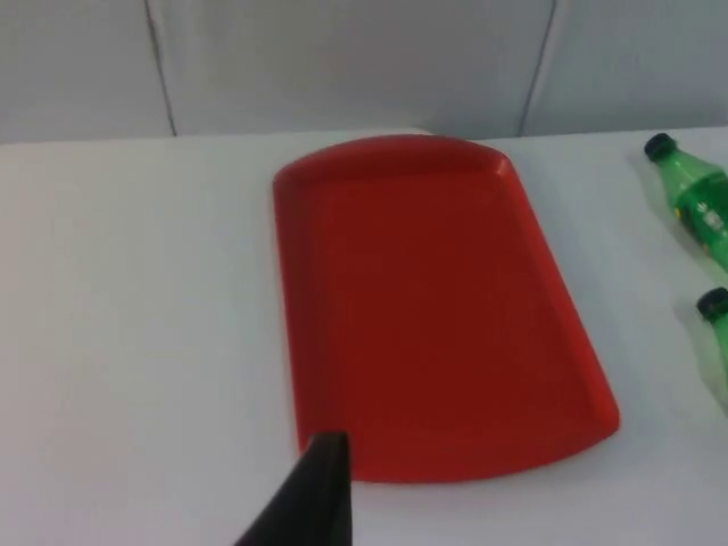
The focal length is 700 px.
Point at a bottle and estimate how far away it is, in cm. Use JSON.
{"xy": [696, 184], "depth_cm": 67.5}
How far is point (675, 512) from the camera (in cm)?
52.6
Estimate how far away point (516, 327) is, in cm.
62.0
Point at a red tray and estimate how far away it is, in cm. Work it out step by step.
Location: (438, 341)
Edges: (287, 322), (567, 293)
Apparent size = √((567 - 287)² + (322 - 293)²) = 281 px
Actual size ≈ 25.3 cm
Depth = focal length × actual size / apparent size = 700 × 25.3 / 281 = 63.0 cm
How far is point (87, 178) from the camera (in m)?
0.712
